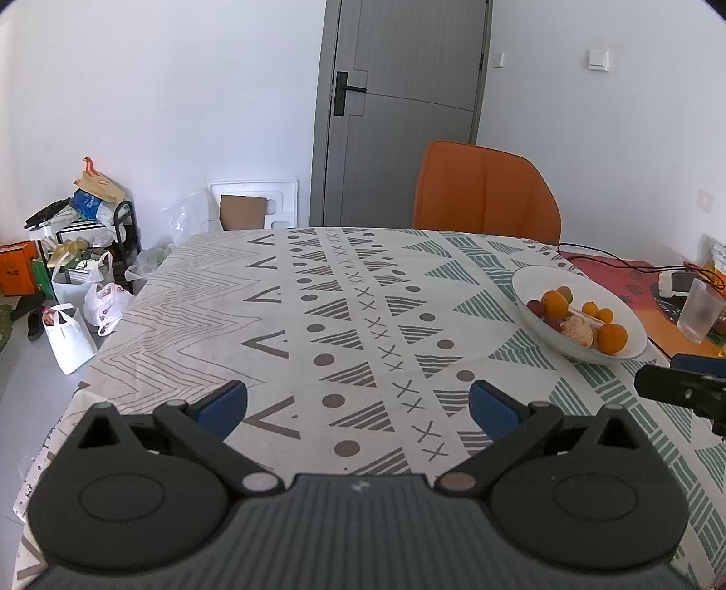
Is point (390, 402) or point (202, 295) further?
point (202, 295)

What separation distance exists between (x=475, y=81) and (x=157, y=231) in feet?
6.256

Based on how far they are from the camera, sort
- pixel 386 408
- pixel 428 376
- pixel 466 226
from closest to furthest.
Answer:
pixel 386 408, pixel 428 376, pixel 466 226

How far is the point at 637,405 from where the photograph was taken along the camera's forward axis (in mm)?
263

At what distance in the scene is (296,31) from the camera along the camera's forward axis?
1196mm

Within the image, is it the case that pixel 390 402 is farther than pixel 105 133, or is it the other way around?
pixel 105 133

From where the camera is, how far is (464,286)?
432mm

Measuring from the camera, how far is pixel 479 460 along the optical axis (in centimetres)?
6.6

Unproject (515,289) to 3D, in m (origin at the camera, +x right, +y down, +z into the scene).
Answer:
(0.185, -0.017, 0.373)

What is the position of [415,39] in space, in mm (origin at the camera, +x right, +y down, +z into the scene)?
(280, -1330, 1299)

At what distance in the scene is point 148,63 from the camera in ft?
3.585

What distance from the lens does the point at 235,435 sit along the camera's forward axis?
22.0cm

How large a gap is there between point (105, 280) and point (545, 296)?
163.3cm

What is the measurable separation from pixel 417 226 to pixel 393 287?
407 millimetres

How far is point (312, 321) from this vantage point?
13.45 inches

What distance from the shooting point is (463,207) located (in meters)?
0.826

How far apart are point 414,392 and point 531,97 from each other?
1.497m

